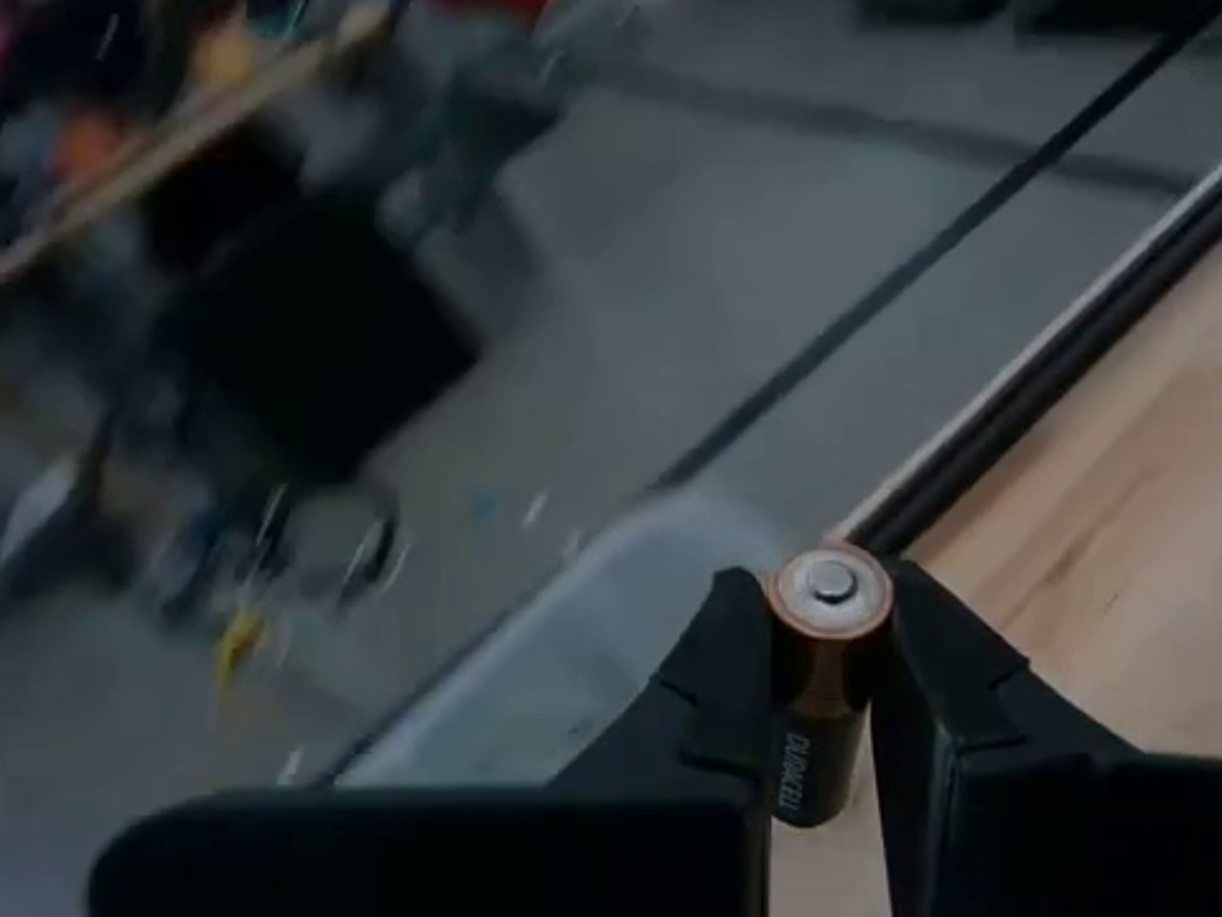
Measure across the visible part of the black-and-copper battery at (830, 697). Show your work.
Physical size ≈ 3.3 cm
Edges: (829, 546), (832, 816)
Size in pixels = √((832 - 829)² + (816 - 546)²) = 270 px
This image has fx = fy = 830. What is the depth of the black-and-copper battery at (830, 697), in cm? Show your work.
Distance from the camera = focal length · physical size / size in pixels = 830 · 3.3 / 270 = 10.1 cm
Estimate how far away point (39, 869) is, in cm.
176.3
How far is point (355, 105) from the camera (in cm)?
249.1
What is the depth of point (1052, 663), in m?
0.358
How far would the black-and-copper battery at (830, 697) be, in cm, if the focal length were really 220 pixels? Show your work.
Distance from the camera = focal length · physical size / size in pixels = 220 · 3.3 / 270 = 2.7 cm
